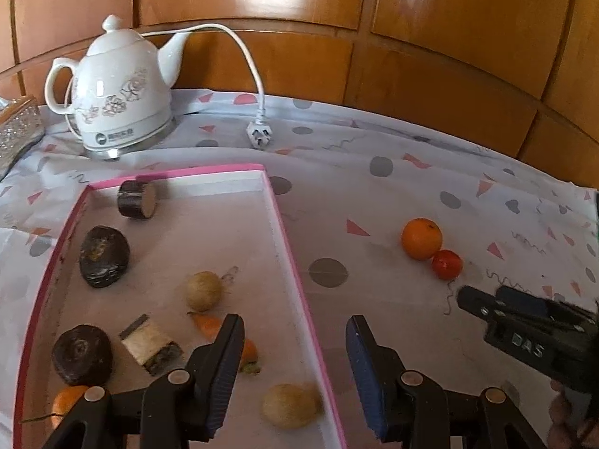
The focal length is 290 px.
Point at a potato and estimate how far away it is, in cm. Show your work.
Pixel: (205, 285)
Opposite edges: (204, 271), (204, 311)
Apparent span = 311 - 271 = 40 px
Physical span ≈ 2.6 cm
Depth = focal length × physical span / apparent span = 290 × 2.6 / 40 = 18.9 cm
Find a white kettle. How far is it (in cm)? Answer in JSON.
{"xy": [124, 80], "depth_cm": 27.0}
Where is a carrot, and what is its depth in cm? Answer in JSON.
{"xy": [207, 323], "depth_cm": 17.2}
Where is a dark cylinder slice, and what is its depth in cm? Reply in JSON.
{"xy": [82, 353], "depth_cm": 13.1}
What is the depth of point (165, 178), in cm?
25.5
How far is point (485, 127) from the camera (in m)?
0.429
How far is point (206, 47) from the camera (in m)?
0.379
